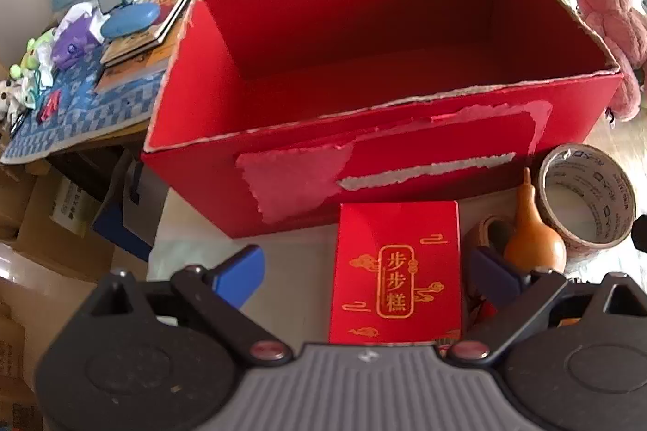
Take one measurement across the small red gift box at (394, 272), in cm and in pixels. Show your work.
Real size: about 7.7 cm
Opposite edges: (334, 274), (460, 271)
Size in pixels = sqrt((460 - 334)^2 + (274 - 271)^2) = 126 px
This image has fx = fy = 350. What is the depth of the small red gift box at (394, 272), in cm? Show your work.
Depth = focal length * real size / size in pixels = 350 * 7.7 / 126 = 21.4 cm
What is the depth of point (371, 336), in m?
0.184
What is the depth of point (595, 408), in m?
0.038
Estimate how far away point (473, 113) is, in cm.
17.2
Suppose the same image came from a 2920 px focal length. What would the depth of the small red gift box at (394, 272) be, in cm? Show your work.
Depth = focal length * real size / size in pixels = 2920 * 7.7 / 126 = 178.4 cm
